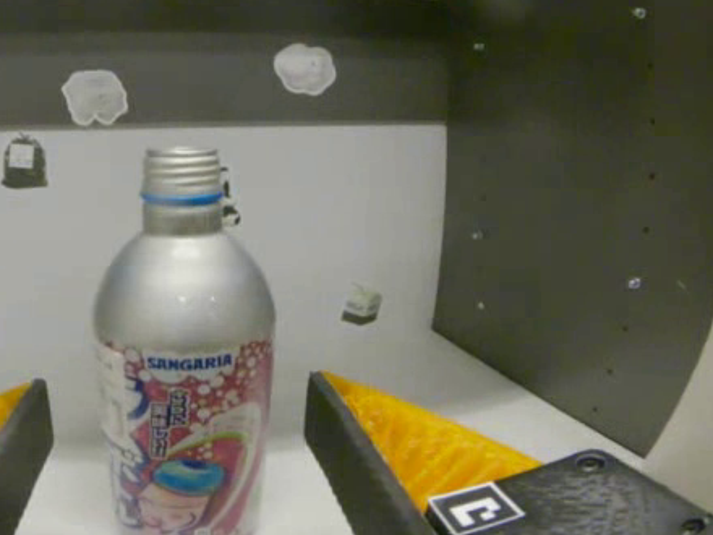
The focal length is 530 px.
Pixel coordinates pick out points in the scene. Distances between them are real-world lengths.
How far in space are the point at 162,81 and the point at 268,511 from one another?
312mm

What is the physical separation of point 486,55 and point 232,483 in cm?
34.9

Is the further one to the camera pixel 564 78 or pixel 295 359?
pixel 295 359

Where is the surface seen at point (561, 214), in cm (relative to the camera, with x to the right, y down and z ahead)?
(13.5, -3.0, 31.9)

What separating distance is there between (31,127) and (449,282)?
363mm

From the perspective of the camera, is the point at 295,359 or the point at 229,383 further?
the point at 295,359

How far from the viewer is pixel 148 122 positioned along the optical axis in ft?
1.05

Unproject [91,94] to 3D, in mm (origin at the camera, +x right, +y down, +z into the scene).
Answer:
(-177, -131, 297)

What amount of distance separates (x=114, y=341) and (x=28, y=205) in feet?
0.78

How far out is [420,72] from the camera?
15.61 inches

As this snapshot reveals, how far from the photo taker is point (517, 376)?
37.1cm

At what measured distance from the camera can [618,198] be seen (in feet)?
0.89

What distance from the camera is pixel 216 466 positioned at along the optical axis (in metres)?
0.16

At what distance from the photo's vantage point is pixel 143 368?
0.14m

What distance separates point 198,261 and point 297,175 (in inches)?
9.69

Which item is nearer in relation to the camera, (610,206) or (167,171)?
(167,171)

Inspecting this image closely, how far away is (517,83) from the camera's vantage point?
33.2 cm

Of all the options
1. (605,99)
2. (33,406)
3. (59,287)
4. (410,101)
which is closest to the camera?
(33,406)

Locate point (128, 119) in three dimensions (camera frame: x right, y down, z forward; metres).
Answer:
(-0.154, -0.114, 0.314)

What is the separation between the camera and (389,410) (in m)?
0.14

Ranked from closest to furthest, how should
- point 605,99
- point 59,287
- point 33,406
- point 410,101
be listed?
1. point 33,406
2. point 605,99
3. point 59,287
4. point 410,101

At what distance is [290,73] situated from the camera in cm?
35.1

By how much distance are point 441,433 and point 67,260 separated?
0.31 m
